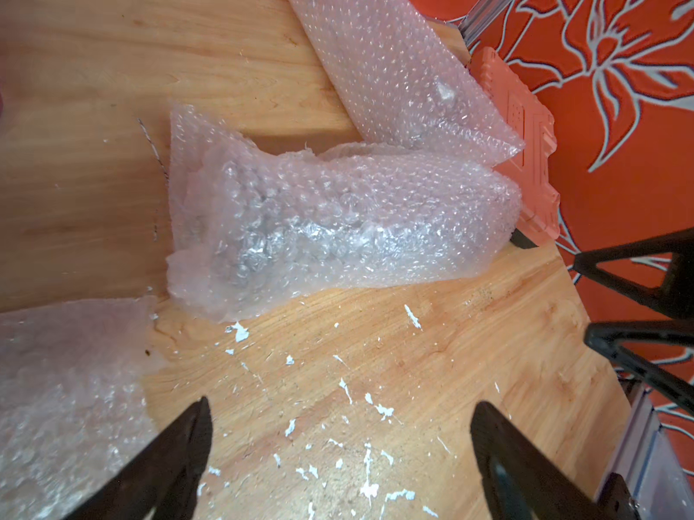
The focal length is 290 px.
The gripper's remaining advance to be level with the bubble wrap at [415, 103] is 23.5 centimetres.
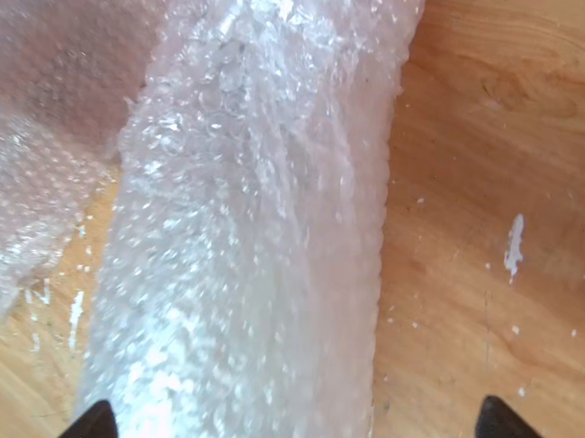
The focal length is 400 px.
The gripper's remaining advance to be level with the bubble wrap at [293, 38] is 9.5 centimetres.
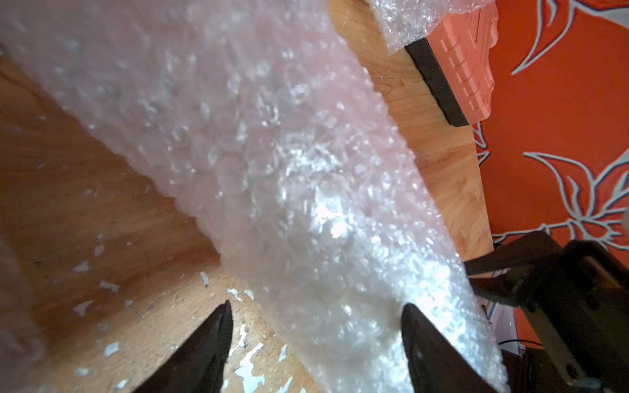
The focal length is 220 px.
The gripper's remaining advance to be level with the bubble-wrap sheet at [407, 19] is 20.3 centimetres.
